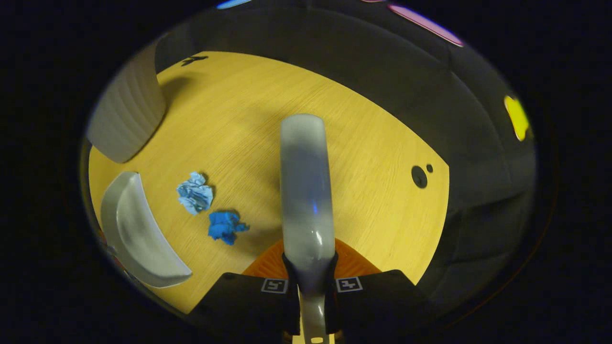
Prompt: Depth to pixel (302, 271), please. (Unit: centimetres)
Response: 9.3 centimetres.

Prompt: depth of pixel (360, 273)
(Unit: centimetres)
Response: 7.7 centimetres.

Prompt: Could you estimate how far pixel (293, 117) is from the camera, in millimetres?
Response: 99 millimetres.

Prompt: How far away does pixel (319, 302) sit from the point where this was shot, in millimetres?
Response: 95 millimetres.

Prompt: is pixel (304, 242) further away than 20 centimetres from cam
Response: No.

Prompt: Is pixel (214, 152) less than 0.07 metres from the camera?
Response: No.

